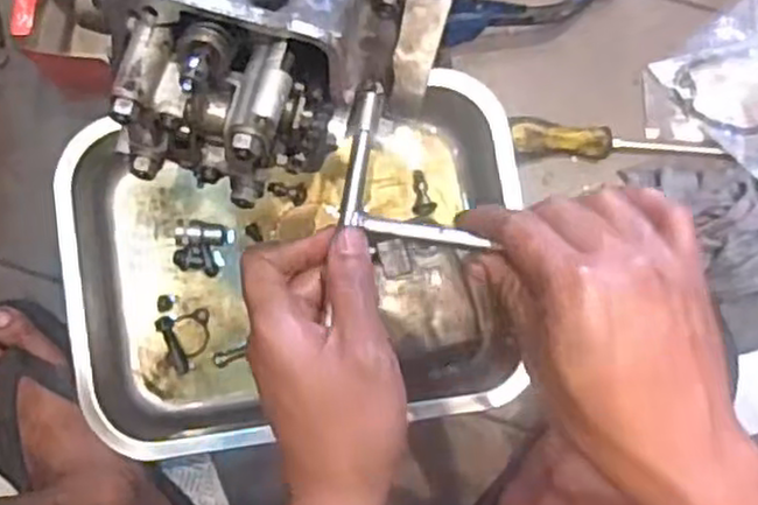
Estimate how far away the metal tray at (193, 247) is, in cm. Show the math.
Endpoints: (60, 271), (522, 205)
True size ≈ 36.3 cm
Size in pixels = sqrt((522 - 60)^2 + (271 - 205)^2) = 467 px
Focal length ≈ 820 px
Distance = focal length * true size / size in pixels = 820 * 36.3 / 467 = 63.7 cm
